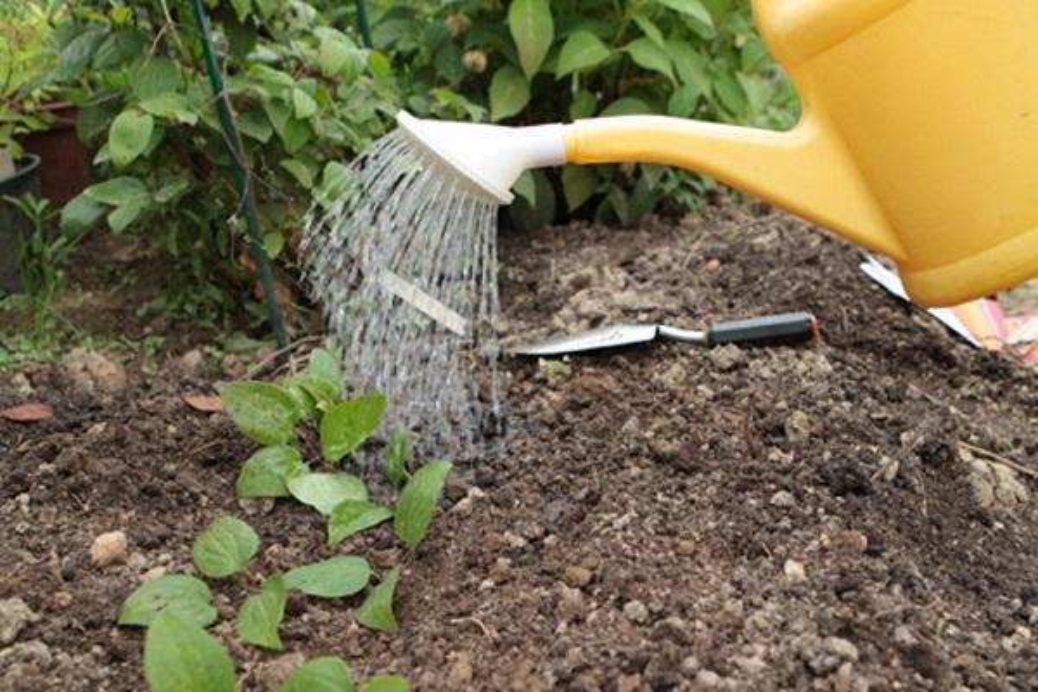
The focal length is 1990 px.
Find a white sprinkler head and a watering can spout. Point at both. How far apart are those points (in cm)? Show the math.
White sprinkler head: pixel (486, 151), depth ~ 140.5 cm
Watering can spout: pixel (749, 168), depth ~ 142.1 cm
Offset in the image plane ~ 18.8 cm
Depth offset = 142.1 - 140.5 = 1.6 cm
Distance = sqrt(offset in the image plane**2 + depth offset**2) = sqrt(18.8**2 + 1.6**2) = 18.9 cm
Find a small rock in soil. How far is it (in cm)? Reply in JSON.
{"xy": [94, 372], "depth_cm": 165.5}
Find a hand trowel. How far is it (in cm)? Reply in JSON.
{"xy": [665, 333], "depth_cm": 161.5}
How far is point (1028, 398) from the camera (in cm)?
163.0
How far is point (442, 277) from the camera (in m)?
1.509
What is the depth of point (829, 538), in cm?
136.7
